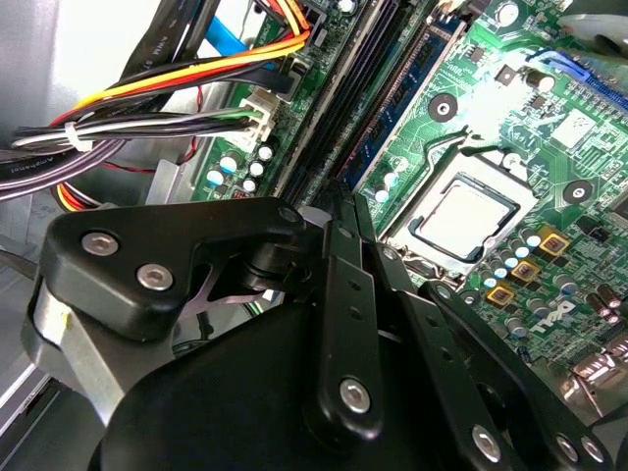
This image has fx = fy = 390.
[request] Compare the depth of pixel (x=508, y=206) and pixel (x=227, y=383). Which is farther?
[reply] pixel (x=508, y=206)
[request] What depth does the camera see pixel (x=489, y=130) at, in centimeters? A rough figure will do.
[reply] 16
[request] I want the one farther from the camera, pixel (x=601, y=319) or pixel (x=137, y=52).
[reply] pixel (x=601, y=319)
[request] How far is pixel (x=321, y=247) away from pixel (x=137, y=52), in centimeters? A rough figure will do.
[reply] 8
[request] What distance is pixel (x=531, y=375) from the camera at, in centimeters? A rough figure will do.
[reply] 10
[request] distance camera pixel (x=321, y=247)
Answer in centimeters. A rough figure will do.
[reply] 12
